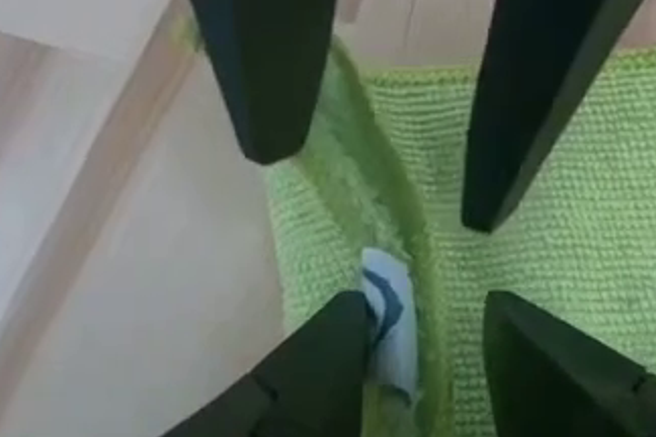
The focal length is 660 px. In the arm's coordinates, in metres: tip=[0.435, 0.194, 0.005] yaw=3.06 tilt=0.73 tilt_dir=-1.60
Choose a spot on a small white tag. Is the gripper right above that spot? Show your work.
Small white tag: pixel (387, 280)
Going straight down, the gripper lands at: (423, 325)
Gap right in the picture ~ -0.006 m
Gap up in the picture ~ 0.008 m
Picture right, in the arm's axes = (cos(yaw), sin(yaw)) = (cos(3.06), sin(3.06)) = (-0.997, 0.082)
Picture up, in the arm's axes = (-sin(yaw), cos(yaw)) = (-0.082, -0.997)
Move = gap right * picture right + gap up * picture up = -0.006 * (-0.997, 0.082) + 0.008 * (-0.082, -0.997) = (0.005, -0.008) m
Goal = tip + move = (0.435, 0.194) + (0.005, -0.008) = (0.440, 0.186) m
Distance to move = sqrt(0.005**2 + (-0.008)**2) = 0.009 m
Lined up (within 0.02 m)? 0.009 < 0.02, so yes
